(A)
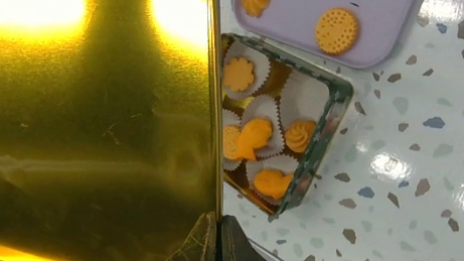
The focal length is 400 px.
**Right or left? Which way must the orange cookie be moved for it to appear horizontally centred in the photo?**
left

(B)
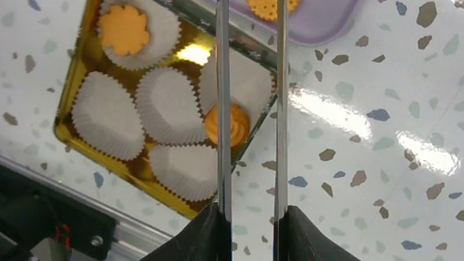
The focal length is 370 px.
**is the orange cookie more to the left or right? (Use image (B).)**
left

